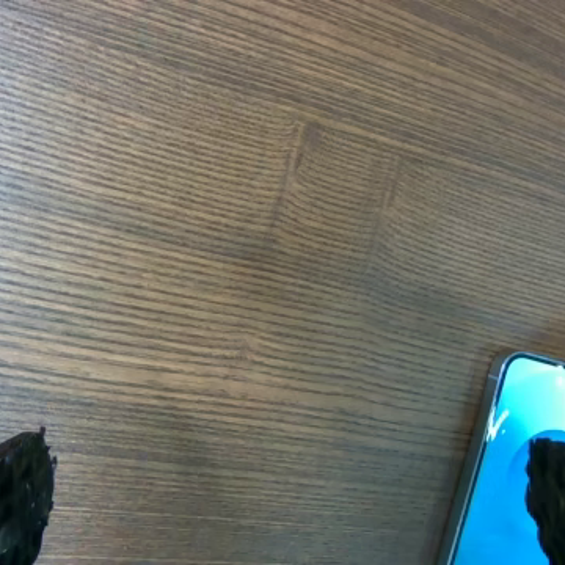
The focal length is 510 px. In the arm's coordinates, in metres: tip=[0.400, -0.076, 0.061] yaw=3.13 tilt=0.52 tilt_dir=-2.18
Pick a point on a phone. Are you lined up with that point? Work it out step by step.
Phone: at (554, 400)
Where the gripper would land: (226, 378)
Offset right in the image ≈ 0.128 m
Offset up in the image ≈ -0.015 m
Image right, in the arm's axes = (cos(yaw), sin(yaw)) = (cos(3.13), sin(3.13)) = (-1.000, 0.012)
Image up, in the arm's axes = (-sin(yaw), cos(yaw)) = (-0.012, -1.000)
Move = offset right · image right + offset up · image up = 0.128 · (-1.000, 0.012) + (-0.015) · (-0.012, -1.000) = (-0.128, 0.017) m
New position = tip + move = (0.400, -0.076) + (-0.128, 0.017) = (0.272, -0.059) m
Length of the move = √((-0.128)² + 0.017²) = 0.129 m
Lined up (within 0.02 m)? 0.129 ≥ 0.02, so no
